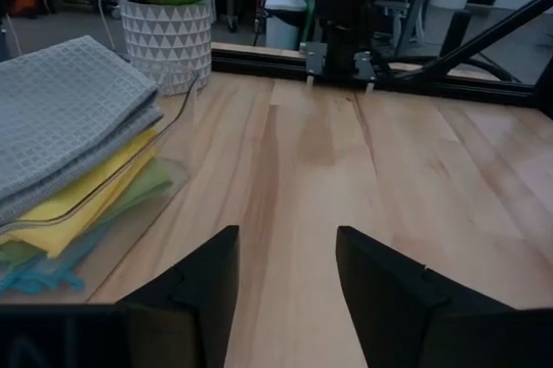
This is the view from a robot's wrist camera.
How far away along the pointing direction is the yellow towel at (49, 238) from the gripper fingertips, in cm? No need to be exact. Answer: 9
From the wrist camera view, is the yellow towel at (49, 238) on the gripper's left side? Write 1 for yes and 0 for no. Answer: 1
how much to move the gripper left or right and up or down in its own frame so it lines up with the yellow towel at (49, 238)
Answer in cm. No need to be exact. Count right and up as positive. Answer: (-15, -5)
